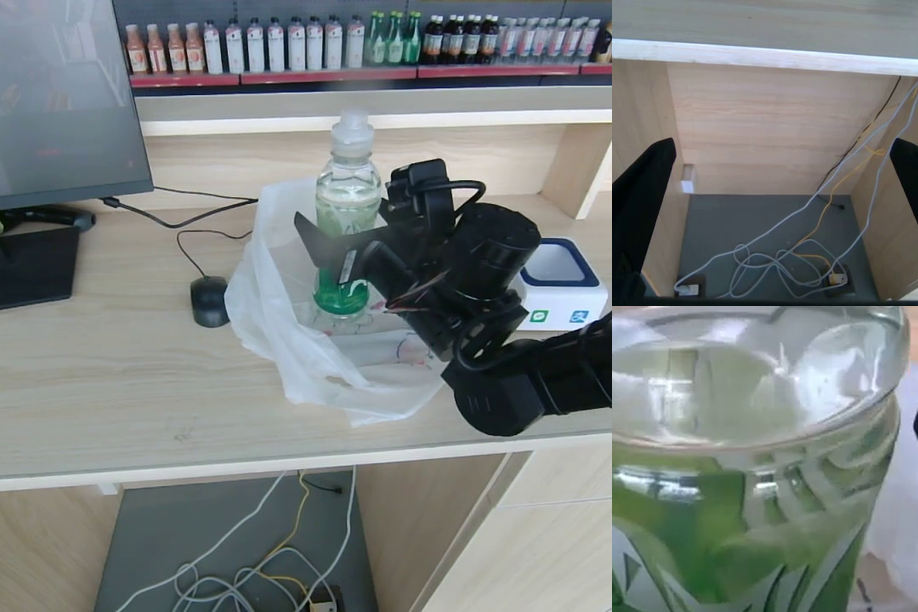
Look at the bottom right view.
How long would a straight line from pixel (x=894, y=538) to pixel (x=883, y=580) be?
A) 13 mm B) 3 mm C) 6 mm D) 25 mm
D) 25 mm
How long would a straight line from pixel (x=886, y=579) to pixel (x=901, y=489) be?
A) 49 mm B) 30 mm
A) 49 mm
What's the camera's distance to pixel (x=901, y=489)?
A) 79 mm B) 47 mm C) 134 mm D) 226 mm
D) 226 mm
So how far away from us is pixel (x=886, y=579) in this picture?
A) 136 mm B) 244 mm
B) 244 mm
